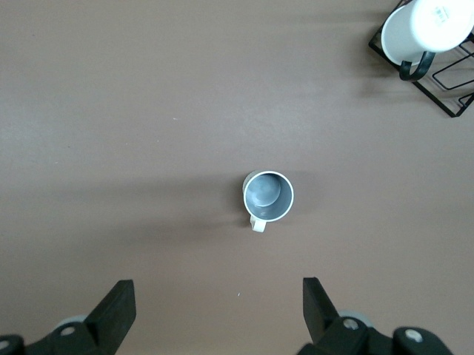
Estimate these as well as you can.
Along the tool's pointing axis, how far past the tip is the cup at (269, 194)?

39.4 cm

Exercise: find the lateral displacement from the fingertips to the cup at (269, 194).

Right: 7.3 cm

